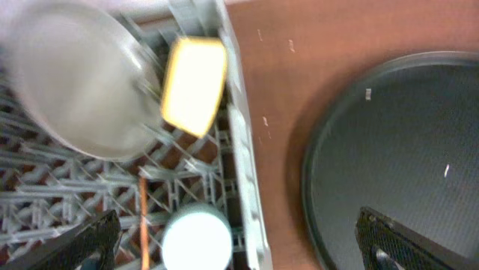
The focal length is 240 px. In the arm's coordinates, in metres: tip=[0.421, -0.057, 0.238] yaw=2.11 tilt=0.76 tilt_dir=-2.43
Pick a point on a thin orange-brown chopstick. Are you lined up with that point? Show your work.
Thin orange-brown chopstick: at (142, 217)
Spot straight below the gripper: (268, 212)
Error right in the image ≈ -0.168 m
Error up in the image ≈ -0.009 m
Image right, in the arm's axes = (cos(yaw), sin(yaw)) = (cos(2.11), sin(2.11)) = (-0.513, 0.858)
Image up, in the arm's axes = (-sin(yaw), cos(yaw)) = (-0.858, -0.513)
Move = error right * image right + error up * image up = -0.168 * (-0.513, 0.858) + (-0.009) * (-0.858, -0.513) = (0.094, -0.140) m
Target = tip + move = (0.421, -0.057) + (0.094, -0.140) = (0.515, -0.197) m
Distance to move = sqrt(0.094^2 + (-0.140)^2) = 0.169 m
Lined up (within 0.02 m)? 0.169 >= 0.02, so no
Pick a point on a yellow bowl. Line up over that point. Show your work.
Yellow bowl: at (194, 82)
Spot straight below the gripper: (268, 212)
Error right in the image ≈ -0.068 m
Error up in the image ≈ 0.133 m
Image right, in the arm's axes = (cos(yaw), sin(yaw)) = (cos(2.11), sin(2.11)) = (-0.513, 0.858)
Image up, in the arm's axes = (-sin(yaw), cos(yaw)) = (-0.858, -0.513)
Move = error right * image right + error up * image up = -0.068 * (-0.513, 0.858) + 0.133 * (-0.858, -0.513) = (-0.079, -0.127) m
Target = tip + move = (0.421, -0.057) + (-0.079, -0.127) = (0.342, -0.184) m
Distance to move = sqrt((-0.079)^2 + (-0.127)^2) = 0.150 m
Lined up already (within 0.02 m)? 0.150 >= 0.02, so no
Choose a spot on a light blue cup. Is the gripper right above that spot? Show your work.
Light blue cup: at (195, 239)
Spot straight below the gripper: (268, 212)
Error right in the image ≈ -0.057 m
Error up in the image ≈ -0.021 m
Image right, in the arm's axes = (cos(yaw), sin(yaw)) = (cos(2.11), sin(2.11)) = (-0.513, 0.858)
Image up, in the arm's axes = (-sin(yaw), cos(yaw)) = (-0.858, -0.513)
Move = error right * image right + error up * image up = -0.057 * (-0.513, 0.858) + (-0.021) * (-0.858, -0.513) = (0.047, -0.038) m
Target = tip + move = (0.421, -0.057) + (0.047, -0.038) = (0.468, -0.095) m
Distance to move = sqrt(0.047^2 + (-0.038)^2) = 0.060 m
Lined up (within 0.02 m)? 0.060 >= 0.02, so no
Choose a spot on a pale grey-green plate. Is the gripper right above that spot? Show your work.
Pale grey-green plate: at (75, 91)
Spot straight below the gripper: (268, 212)
Error right in the image ≈ -0.209 m
Error up in the image ≈ 0.131 m
Image right, in the arm's axes = (cos(yaw), sin(yaw)) = (cos(2.11), sin(2.11)) = (-0.513, 0.858)
Image up, in the arm's axes = (-sin(yaw), cos(yaw)) = (-0.858, -0.513)
Move = error right * image right + error up * image up = -0.209 * (-0.513, 0.858) + 0.131 * (-0.858, -0.513) = (-0.005, -0.247) m
Target = tip + move = (0.421, -0.057) + (-0.005, -0.247) = (0.416, -0.304) m
Distance to move = sqrt((-0.005)^2 + (-0.247)^2) = 0.247 m
Lined up (within 0.02 m)? 0.247 >= 0.02, so no
